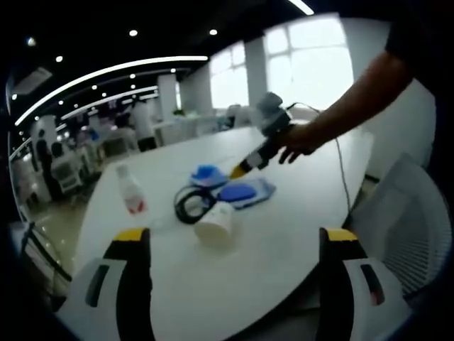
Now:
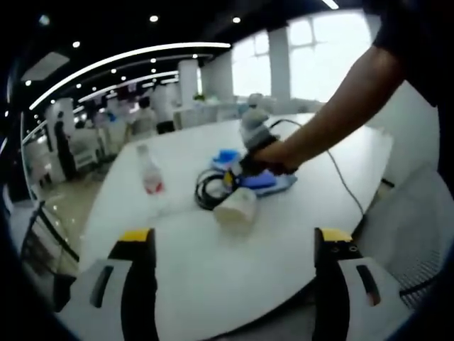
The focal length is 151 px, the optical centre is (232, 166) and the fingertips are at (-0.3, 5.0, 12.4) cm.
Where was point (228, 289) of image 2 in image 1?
[215, 301]
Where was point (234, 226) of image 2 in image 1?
[215, 241]
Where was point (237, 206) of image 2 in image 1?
[216, 221]
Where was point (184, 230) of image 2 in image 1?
[168, 248]
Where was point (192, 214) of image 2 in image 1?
[174, 232]
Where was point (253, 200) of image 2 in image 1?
[231, 214]
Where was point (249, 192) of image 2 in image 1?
[227, 207]
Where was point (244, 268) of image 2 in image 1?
[229, 280]
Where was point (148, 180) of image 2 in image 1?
[129, 200]
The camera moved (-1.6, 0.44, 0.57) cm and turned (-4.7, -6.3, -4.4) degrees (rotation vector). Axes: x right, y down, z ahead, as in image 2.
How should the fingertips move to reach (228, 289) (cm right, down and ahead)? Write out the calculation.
Match in image 1: (215, 301)
Lens distortion: too large to triangulate
Estimated depth ≈ 17.6 cm
Right of the camera ≈ -0.7 cm
Down from the camera ≈ 19.0 cm
From the fingertips = (right, down, depth) − fingertips = (-0.7, 19.0, 17.6) − (-0.3, 5.0, 12.4) = (-0.4, 14.0, 5.2) cm
Between the fingers? no
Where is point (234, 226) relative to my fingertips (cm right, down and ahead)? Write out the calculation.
Match in image 1: (215, 241)
Lens distortion: small
Without the rotation = (215, 241) rotated by (4.7, 6.3, 4.4) degrees = (227, 225)
Parallax in x = 227 − 234 = -7 px, too small to triangulate
Estimated depth ≈ 27.8 cm
Right of the camera ≈ 0.4 cm
Down from the camera ≈ 11.8 cm
From the fingertips = (right, down, depth) − fingertips = (0.4, 11.8, 27.8) − (-0.3, 5.0, 12.4) = (0.7, 6.8, 15.4) cm
Between the fingers? no
